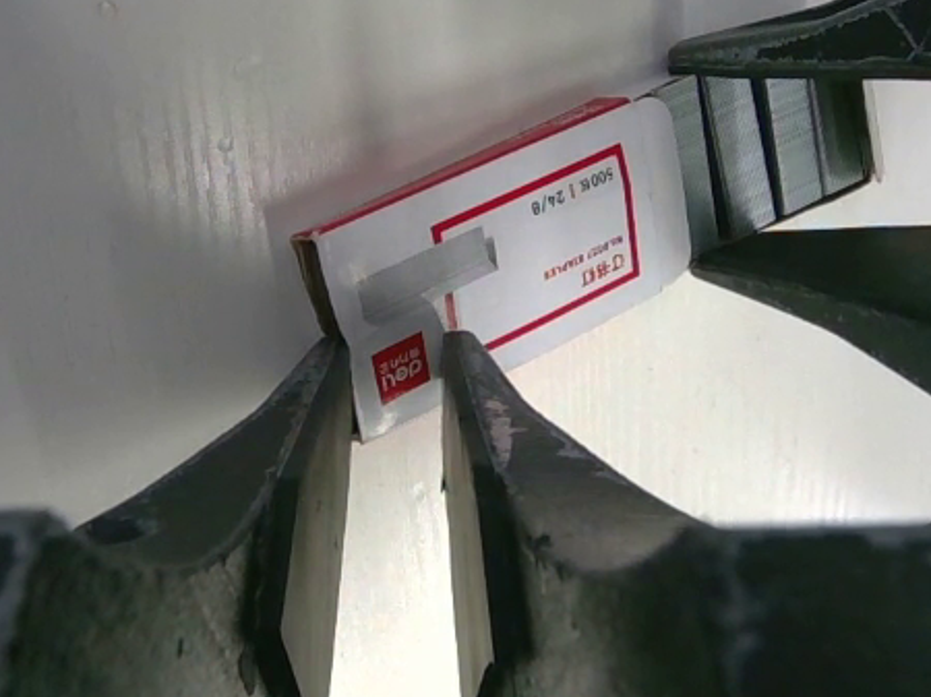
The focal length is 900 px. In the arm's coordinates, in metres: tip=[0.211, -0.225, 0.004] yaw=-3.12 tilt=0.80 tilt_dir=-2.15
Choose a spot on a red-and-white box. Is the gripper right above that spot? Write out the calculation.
Red-and-white box: pixel (507, 251)
Where the gripper would land: (391, 350)
Offset right in the image ≈ 0.018 m
Offset up in the image ≈ 0.016 m
Image right, in the arm's axes = (cos(yaw), sin(yaw)) = (cos(-3.12), sin(-3.12)) = (-1.000, -0.022)
Image up, in the arm's axes = (-sin(yaw), cos(yaw)) = (0.022, -1.000)
Move = offset right * image right + offset up * image up = 0.018 * (-1.000, -0.022) + 0.016 * (0.022, -1.000) = (-0.018, -0.016) m
Goal = tip + move = (0.211, -0.225) + (-0.018, -0.016) = (0.193, -0.241) m
Length of the move = sqrt((-0.018)^2 + (-0.016)^2) = 0.024 m
Lined up (within 0.02 m)? 0.024 >= 0.02, so no
